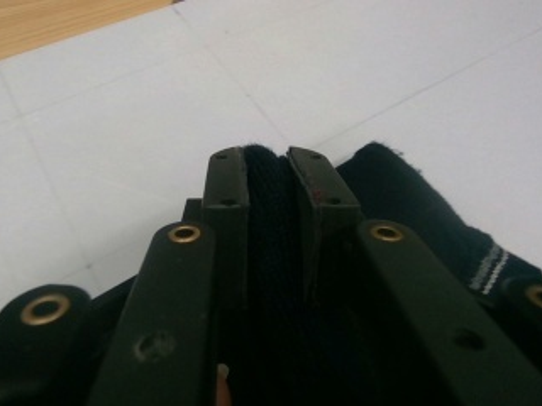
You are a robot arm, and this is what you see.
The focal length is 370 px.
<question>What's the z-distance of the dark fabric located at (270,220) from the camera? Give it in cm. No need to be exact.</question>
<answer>~10 cm.</answer>
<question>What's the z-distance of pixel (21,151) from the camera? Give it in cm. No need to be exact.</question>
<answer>~19 cm.</answer>
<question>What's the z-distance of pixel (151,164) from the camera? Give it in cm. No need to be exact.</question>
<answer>~19 cm.</answer>
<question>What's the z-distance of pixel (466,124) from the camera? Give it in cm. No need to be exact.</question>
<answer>~23 cm.</answer>
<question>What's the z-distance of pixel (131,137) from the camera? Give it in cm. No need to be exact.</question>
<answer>~20 cm.</answer>
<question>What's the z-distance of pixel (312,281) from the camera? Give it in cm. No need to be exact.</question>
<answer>~9 cm.</answer>
